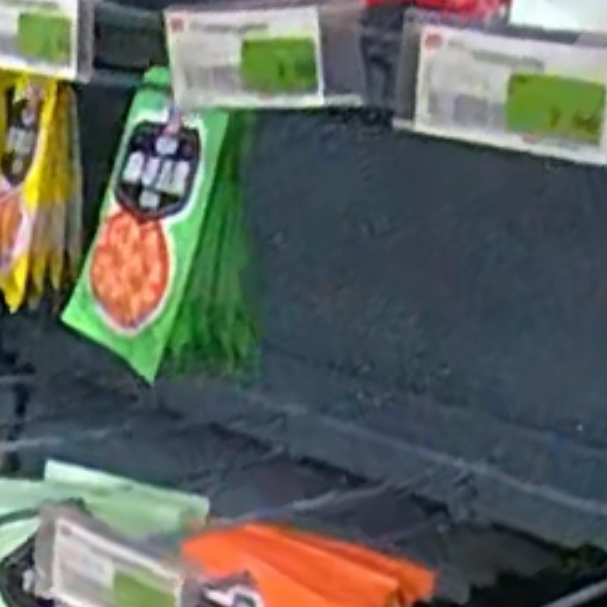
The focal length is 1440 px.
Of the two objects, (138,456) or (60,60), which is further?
(138,456)

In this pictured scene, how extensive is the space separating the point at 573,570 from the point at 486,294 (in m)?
0.168

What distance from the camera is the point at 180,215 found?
739 millimetres

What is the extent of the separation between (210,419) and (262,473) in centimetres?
5.9

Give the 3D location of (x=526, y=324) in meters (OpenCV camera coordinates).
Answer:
(0.129, 0.012, 0.850)

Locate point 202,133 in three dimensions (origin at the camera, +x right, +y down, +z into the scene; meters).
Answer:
(-0.051, -0.087, 0.732)

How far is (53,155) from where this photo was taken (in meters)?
0.856

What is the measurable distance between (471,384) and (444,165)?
5.31 inches

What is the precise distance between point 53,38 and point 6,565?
33.6cm

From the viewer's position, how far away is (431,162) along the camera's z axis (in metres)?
0.897

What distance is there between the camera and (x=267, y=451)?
3.225ft

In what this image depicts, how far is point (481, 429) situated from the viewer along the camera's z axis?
2.870 ft

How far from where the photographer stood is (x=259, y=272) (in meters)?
0.986

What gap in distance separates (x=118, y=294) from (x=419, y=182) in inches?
8.85

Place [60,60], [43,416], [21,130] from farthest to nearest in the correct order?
[43,416]
[21,130]
[60,60]

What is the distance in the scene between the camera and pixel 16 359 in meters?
1.109

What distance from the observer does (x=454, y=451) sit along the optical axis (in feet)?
2.903

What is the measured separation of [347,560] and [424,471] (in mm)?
154

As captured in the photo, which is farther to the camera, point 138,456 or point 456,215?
point 138,456

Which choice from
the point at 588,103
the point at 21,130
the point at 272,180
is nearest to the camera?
the point at 588,103

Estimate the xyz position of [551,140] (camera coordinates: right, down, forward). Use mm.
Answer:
(88, -58, 520)

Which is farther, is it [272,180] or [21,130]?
[272,180]

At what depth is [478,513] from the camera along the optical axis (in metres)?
0.868
